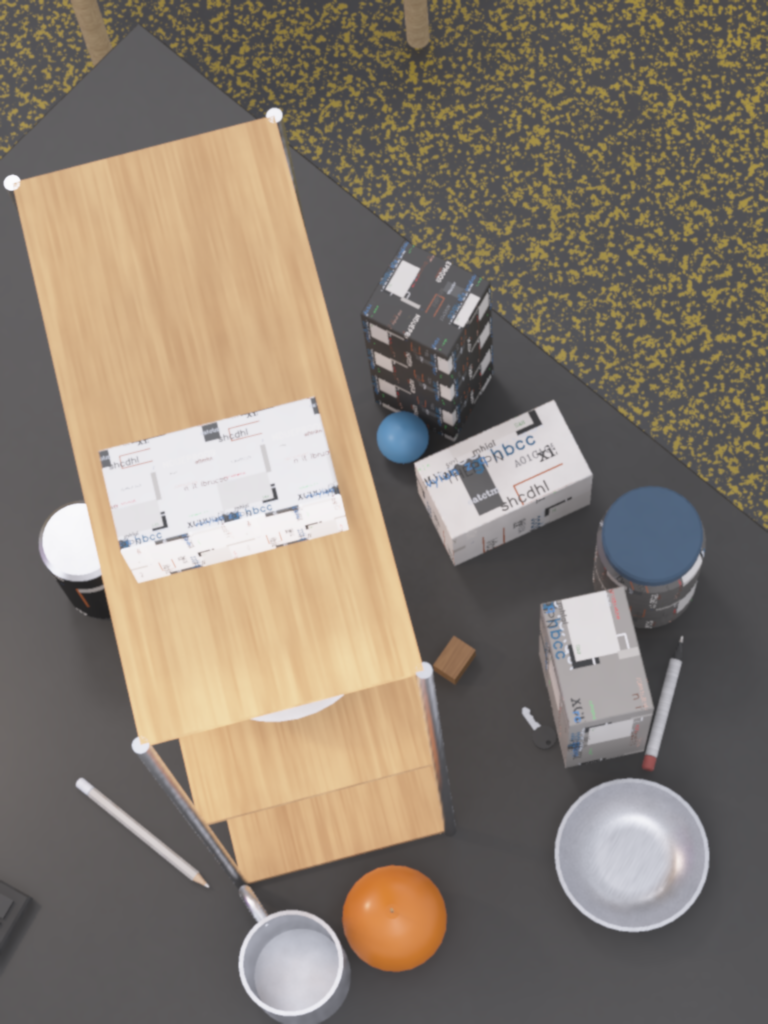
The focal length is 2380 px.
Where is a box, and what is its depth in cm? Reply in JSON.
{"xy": [223, 490], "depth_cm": 135.6}
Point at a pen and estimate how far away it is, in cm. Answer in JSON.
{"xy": [663, 709], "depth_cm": 190.7}
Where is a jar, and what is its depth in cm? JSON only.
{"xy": [650, 553], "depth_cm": 181.9}
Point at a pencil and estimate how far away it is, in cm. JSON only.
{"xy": [140, 831], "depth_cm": 190.2}
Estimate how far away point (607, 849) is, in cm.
188.1
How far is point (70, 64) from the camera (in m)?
2.965
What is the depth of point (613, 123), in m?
2.900
